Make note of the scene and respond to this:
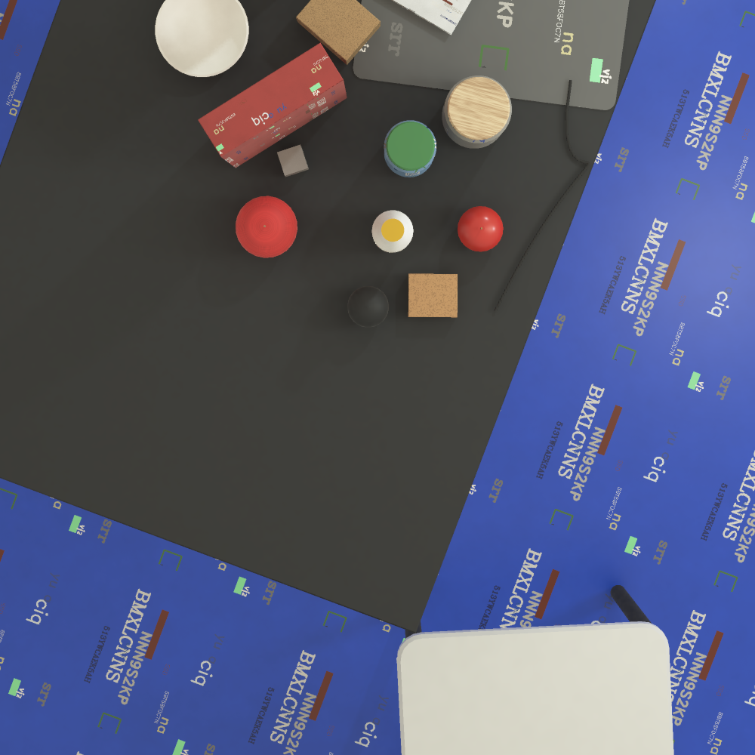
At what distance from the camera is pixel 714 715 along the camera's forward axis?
150.22 inches

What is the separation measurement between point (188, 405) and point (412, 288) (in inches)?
13.80

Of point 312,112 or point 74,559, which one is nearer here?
point 312,112

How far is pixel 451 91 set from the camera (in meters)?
2.725

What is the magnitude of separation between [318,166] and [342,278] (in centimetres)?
15.8

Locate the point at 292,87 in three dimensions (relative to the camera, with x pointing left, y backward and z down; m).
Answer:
(0.106, -2.589, -0.361)

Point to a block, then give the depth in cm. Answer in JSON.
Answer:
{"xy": [293, 161], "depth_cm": 282.1}

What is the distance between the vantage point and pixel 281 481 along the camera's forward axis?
113.22 inches

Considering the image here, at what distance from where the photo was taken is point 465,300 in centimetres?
286.3

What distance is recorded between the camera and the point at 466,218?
9.220 feet

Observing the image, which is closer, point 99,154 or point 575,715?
point 99,154

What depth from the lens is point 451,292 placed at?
2838 millimetres

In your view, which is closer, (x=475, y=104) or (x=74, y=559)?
(x=475, y=104)

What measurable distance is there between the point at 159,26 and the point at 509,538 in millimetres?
1356

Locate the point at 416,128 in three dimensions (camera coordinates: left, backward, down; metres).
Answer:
(-0.051, -2.712, -0.325)

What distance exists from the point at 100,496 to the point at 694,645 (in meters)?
1.380

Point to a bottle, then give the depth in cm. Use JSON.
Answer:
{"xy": [392, 231], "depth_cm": 270.0}

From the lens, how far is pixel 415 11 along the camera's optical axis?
9.282 ft

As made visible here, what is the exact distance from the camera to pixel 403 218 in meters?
2.735
